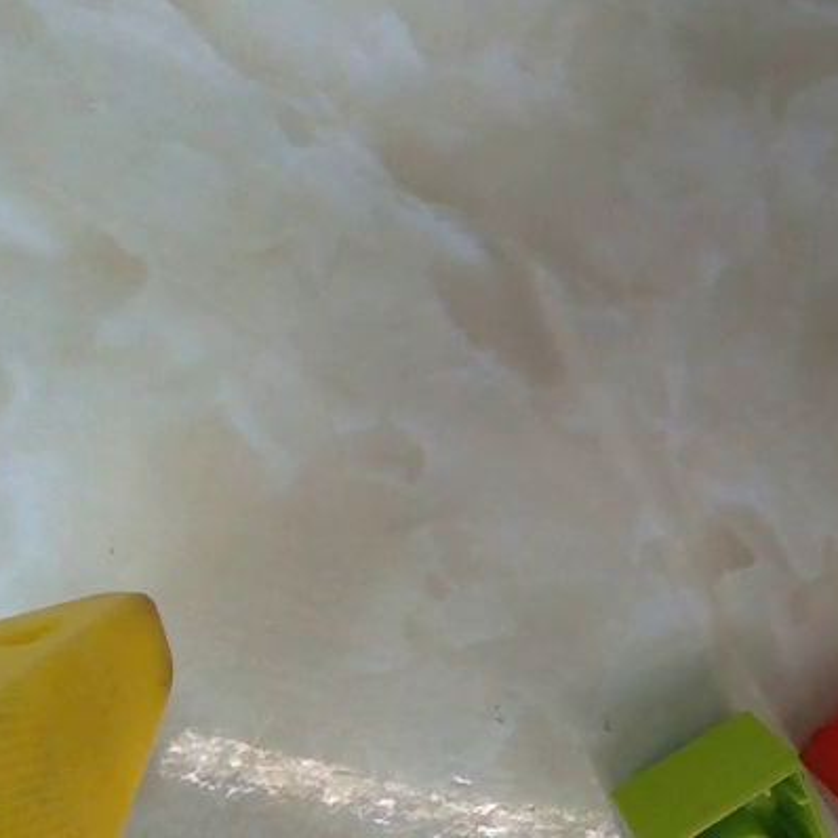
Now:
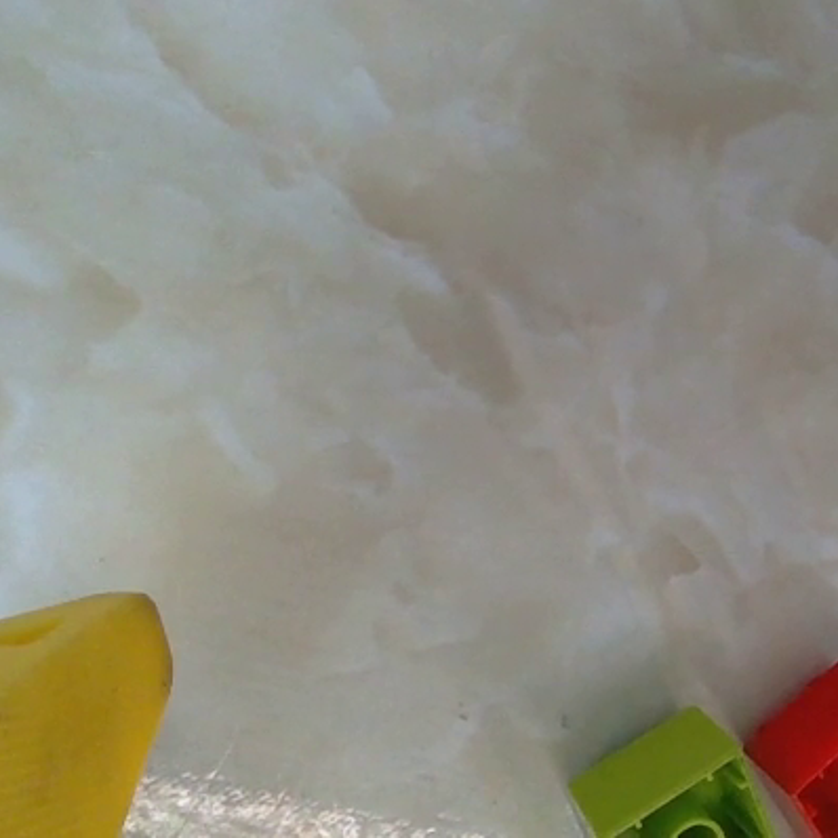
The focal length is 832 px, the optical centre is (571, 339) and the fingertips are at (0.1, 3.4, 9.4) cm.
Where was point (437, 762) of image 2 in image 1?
[472, 767]
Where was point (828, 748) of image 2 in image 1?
out of view
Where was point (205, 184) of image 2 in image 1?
[218, 141]
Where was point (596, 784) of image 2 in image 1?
[643, 793]
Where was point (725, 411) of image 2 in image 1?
[785, 393]
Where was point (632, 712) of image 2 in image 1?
[681, 716]
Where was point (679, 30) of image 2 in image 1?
out of view
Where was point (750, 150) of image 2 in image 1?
[818, 106]
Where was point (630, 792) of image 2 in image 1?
[681, 805]
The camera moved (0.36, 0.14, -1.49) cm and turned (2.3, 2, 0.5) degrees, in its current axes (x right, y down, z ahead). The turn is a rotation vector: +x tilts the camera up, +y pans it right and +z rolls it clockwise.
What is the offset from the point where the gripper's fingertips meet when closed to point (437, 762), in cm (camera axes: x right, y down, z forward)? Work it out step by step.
Same point in image 1: (472, 767)
Lens distortion: small
Corrected for the turn = (472, 767) rotated by (-2.3, -2, -0.5) degrees = (444, 813)
Disparity in y = 813 - 762 = 51 px
Pixels from centre = 813 - 339 = 474 px
Depth = (focal length · move down - pixels from centre · move ahead) / disparity = (832 · 0.14 - 474 · (-1.49)) / 51 = (116.48 - (-706.26)) / 51 = 822.74 / 51 = 16.1 cm
Right of the camera = (x - centre x) · depth / focal length = (437 - 571) · 16.1 / 832 = -2.6 cm
Down from the camera = (y - centre y) · depth / focal length = (762 - 339) · 16.1 / 832 = 8.2 cm
Offset = (right, down, depth) - fingertips = (-2.6, 8.2, 16.1) - (0.1, 3.4, 9.4) = (-2.7, 4.8, 6.7) cm
Between the fingers? no
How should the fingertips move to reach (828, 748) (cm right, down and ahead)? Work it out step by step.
Same point in image 1: out of view, so can't triangulate
Depth by eye ≈ 16.6 cm
Right of the camera ≈ 5.2 cm
Down from the camera ≈ 8.3 cm
Offset = (right, down, depth) - fingertips = (5.2, 8.3, 16.6) - (0.1, 3.4, 9.4) = (5.1, 4.9, 7.2) cm
Between the fingers? no
